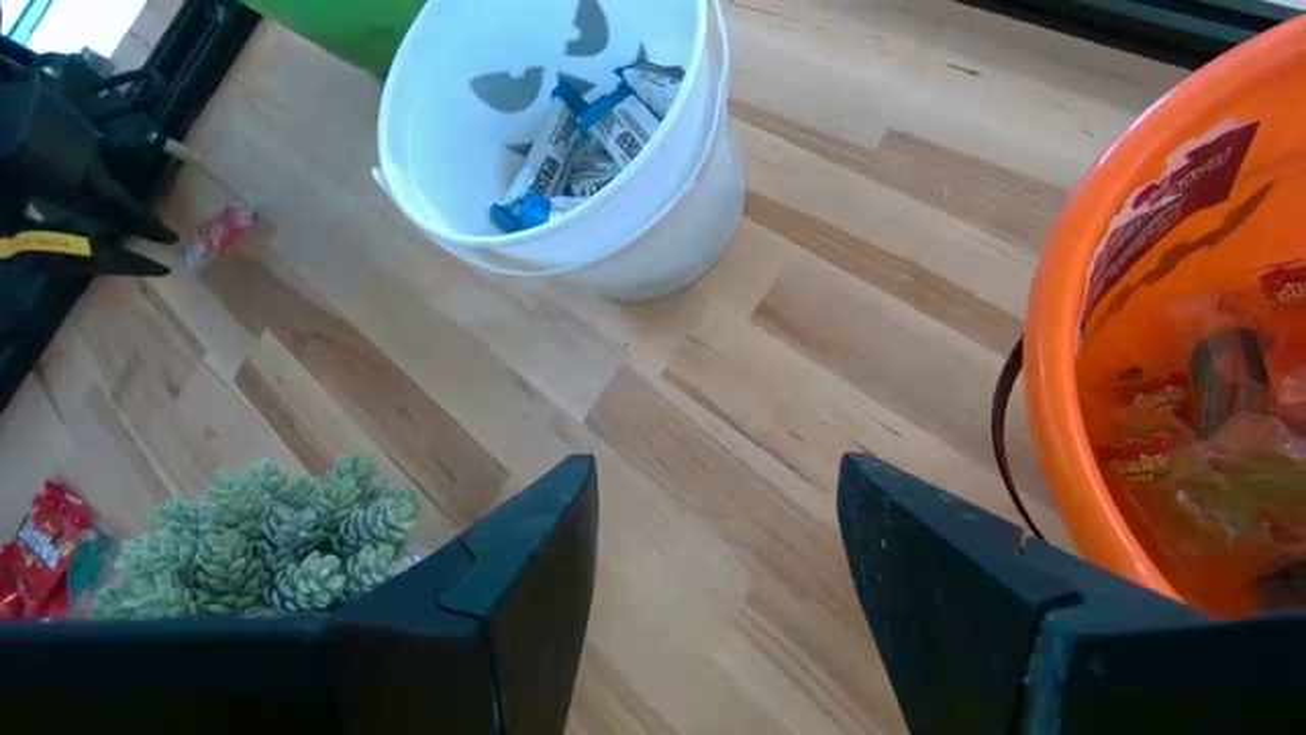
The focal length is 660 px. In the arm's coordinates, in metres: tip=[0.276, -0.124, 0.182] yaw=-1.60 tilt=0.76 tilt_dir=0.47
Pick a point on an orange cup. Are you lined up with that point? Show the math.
Orange cup: pixel (1182, 325)
Spot straight below the gripper: (877, 532)
Error right in the image ≈ 0.113 m
Error up in the image ≈ 0.067 m
Image right, in the arm's axes = (cos(yaw), sin(yaw)) = (cos(-1.60), sin(-1.60)) = (-0.029, -1.000)
Image up, in the arm's axes = (-sin(yaw), cos(yaw)) = (1.000, -0.029)
Move = error right × image right + error up × image up = 0.113 × (-0.029, -1.000) + 0.067 × (1.000, -0.029) = (0.064, -0.115) m
New position = tip + move = (0.276, -0.124) + (0.064, -0.115) = (0.340, -0.239) m
Distance to move = √(0.064² + (-0.115)²) = 0.132 m
Lined up (within 0.02 m)? 0.132 ≥ 0.02, so no
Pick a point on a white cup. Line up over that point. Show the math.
White cup: pixel (562, 133)
Spot straight below the gripper: (877, 532)
Error right in the image ≈ -0.133 m
Error up in the image ≈ 0.199 m
Image right, in the arm's axes = (cos(yaw), sin(yaw)) = (cos(-1.60), sin(-1.60)) = (-0.029, -1.000)
Image up, in the arm's axes = (-sin(yaw), cos(yaw)) = (1.000, -0.029)
Move = error right × image right + error up × image up = -0.133 × (-0.029, -1.000) + 0.199 × (1.000, -0.029) = (0.203, 0.127) m
New position = tip + move = (0.276, -0.124) + (0.203, 0.127) = (0.479, 0.003) m
Distance to move = √(0.203² + 0.127²) = 0.239 m
Lined up to begin with (within 0.02 m)? 0.239 ≥ 0.02, so no
